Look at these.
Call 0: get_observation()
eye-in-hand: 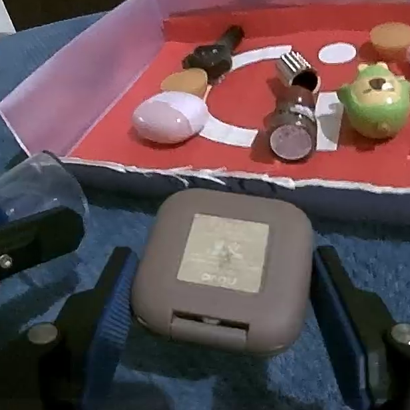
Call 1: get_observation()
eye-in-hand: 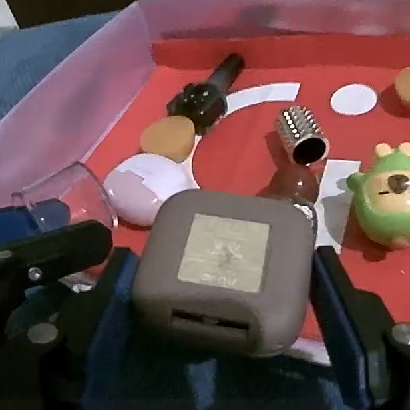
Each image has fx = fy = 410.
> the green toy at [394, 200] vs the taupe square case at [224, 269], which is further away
the green toy
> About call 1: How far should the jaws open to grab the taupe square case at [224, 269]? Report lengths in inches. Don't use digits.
two inches
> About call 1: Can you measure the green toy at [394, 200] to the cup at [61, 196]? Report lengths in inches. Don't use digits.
six inches
